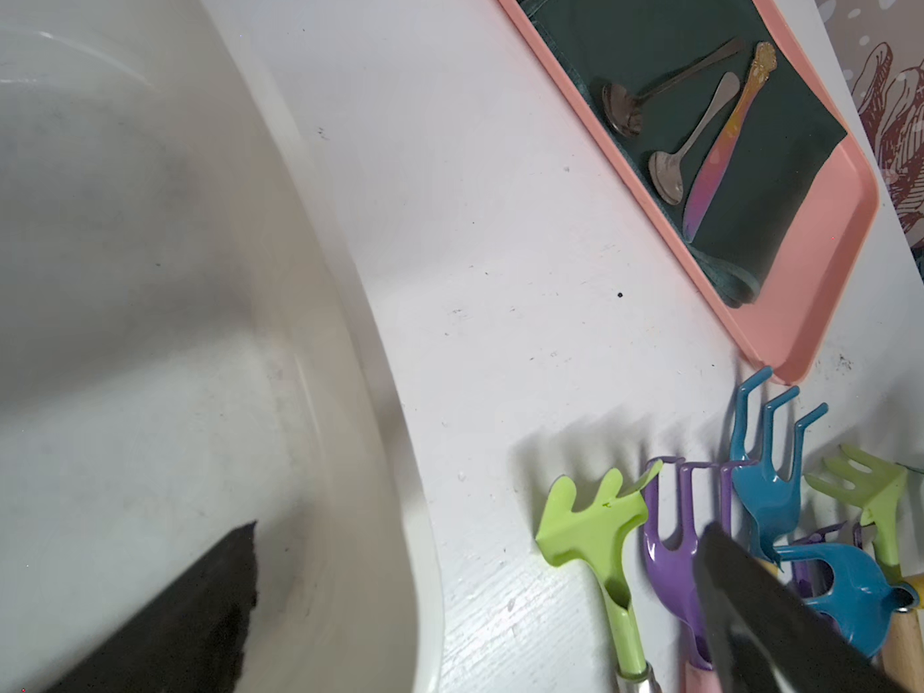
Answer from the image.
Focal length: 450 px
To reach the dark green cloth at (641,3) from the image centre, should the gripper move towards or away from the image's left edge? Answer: Away from.
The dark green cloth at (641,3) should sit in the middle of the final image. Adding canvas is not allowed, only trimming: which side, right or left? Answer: Left.
